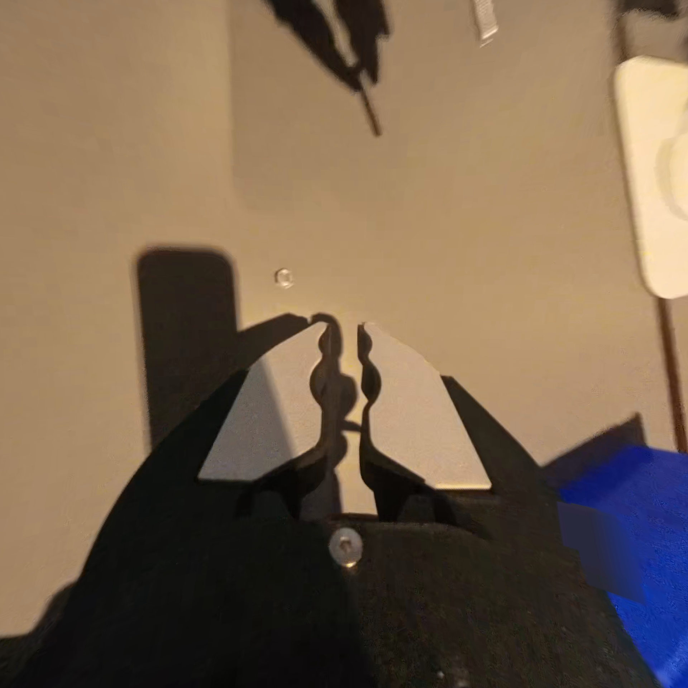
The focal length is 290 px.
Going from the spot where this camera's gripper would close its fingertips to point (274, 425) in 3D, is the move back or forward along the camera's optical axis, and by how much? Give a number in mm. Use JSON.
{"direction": "back", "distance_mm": 69}

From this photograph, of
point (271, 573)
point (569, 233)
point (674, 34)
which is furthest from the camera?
point (674, 34)

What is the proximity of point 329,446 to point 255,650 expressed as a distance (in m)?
0.143

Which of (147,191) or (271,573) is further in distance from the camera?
(147,191)

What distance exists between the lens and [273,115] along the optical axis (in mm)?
177

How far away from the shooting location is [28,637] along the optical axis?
138 millimetres

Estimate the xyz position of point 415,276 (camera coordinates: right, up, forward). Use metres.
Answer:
(0.050, 0.048, 0.204)

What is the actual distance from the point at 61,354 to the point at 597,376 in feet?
1.260

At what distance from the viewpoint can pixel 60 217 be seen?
0.144m

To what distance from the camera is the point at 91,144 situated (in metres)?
0.149

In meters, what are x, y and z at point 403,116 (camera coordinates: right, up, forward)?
(0.042, 0.160, 0.204)

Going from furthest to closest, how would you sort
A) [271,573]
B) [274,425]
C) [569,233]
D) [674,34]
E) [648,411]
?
[674,34]
[648,411]
[569,233]
[274,425]
[271,573]

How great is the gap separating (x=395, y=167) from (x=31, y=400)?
0.813ft

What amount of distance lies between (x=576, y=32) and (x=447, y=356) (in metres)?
0.317

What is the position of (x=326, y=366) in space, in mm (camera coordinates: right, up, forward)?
(-11, -14, 184)

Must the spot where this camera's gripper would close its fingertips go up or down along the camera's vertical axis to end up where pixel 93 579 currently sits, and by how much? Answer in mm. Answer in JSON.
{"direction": "down", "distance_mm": 49}

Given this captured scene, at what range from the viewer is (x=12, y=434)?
0.137 m

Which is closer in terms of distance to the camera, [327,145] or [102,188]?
[102,188]

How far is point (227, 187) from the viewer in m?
0.168

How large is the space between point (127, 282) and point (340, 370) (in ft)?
0.417

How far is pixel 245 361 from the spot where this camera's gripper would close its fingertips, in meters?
0.066

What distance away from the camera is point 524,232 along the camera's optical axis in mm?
235

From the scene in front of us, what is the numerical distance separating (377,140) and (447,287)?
112 mm

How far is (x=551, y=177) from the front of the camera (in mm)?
244

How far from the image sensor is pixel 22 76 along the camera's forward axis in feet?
0.463

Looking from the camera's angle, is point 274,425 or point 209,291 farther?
point 209,291

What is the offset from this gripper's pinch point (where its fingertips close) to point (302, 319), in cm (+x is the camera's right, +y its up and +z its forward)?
(-2.6, 0.4, 3.7)
